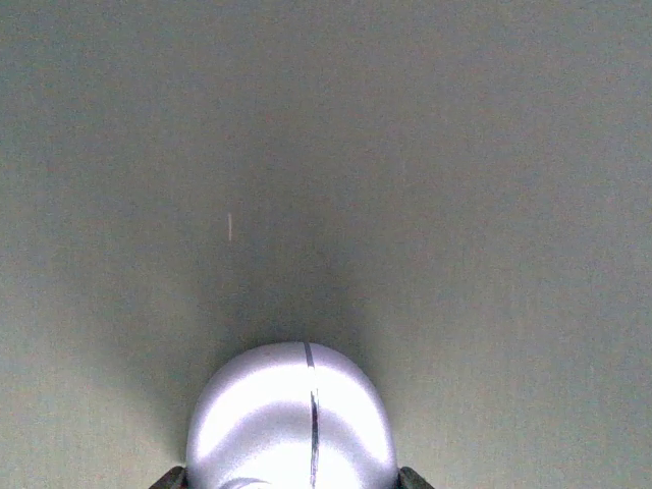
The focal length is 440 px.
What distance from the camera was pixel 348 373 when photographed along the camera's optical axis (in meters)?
0.105

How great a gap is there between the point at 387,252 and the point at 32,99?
91mm

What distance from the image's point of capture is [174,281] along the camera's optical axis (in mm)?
105

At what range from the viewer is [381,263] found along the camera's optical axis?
11.4 cm

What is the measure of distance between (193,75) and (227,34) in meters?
0.013

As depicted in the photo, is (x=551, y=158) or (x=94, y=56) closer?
(x=94, y=56)

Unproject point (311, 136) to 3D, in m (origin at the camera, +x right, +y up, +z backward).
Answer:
(-0.004, 0.026, -0.108)

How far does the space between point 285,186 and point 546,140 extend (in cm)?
6.9

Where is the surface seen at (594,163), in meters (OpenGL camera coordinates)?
(0.070, 0.021, -0.121)

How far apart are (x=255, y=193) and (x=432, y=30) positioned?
0.059 m

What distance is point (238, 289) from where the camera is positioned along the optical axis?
108 mm

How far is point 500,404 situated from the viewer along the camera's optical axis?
0.405 feet

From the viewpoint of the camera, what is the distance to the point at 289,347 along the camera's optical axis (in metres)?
0.105

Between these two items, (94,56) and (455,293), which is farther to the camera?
(455,293)

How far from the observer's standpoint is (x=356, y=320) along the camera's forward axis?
0.114 metres

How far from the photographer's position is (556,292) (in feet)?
0.403

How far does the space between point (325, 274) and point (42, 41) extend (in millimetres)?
85

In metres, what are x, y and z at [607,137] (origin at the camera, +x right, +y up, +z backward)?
(0.074, 0.028, -0.121)

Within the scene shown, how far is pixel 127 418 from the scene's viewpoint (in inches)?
4.19

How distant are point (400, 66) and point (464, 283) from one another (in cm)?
5.7
